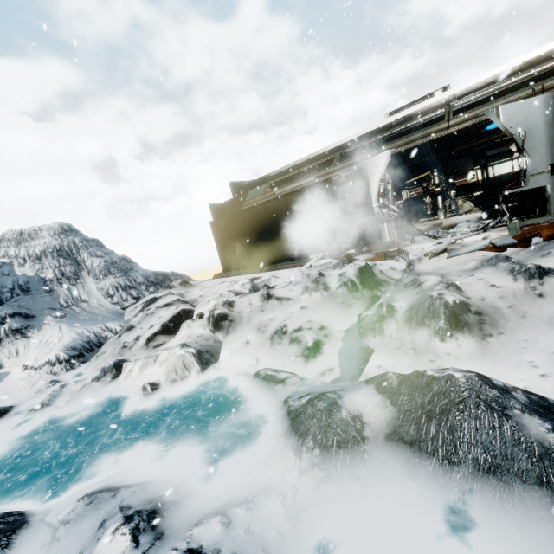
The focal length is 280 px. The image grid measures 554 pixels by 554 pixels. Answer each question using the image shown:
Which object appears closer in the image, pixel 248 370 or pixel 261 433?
pixel 261 433

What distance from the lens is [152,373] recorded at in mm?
5809

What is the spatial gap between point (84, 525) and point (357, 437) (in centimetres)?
288

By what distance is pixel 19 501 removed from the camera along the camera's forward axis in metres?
3.62

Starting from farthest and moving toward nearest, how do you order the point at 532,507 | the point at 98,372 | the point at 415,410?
the point at 98,372, the point at 415,410, the point at 532,507

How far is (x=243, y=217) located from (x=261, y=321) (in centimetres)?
764

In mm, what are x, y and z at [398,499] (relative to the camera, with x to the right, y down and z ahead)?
(1080, 1971, 2459)

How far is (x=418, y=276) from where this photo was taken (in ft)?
17.0

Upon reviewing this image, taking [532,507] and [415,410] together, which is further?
[415,410]

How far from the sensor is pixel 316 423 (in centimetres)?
313

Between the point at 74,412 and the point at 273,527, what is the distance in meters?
5.15

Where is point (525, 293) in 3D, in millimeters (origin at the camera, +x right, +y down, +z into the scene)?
(3536, 228, 3936)

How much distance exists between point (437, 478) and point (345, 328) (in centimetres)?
282

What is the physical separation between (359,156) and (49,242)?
14549mm

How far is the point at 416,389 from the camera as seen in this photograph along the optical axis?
304 centimetres

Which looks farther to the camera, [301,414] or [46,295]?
[46,295]

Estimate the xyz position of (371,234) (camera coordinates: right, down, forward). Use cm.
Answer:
(307, -139, 898)

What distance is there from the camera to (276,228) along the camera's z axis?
1175 cm

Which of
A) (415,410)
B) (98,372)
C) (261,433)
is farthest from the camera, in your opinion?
(98,372)

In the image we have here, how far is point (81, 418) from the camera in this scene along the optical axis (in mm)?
5336

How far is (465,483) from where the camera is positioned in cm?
230

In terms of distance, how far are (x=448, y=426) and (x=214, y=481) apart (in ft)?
8.29

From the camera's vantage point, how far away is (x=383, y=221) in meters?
9.02
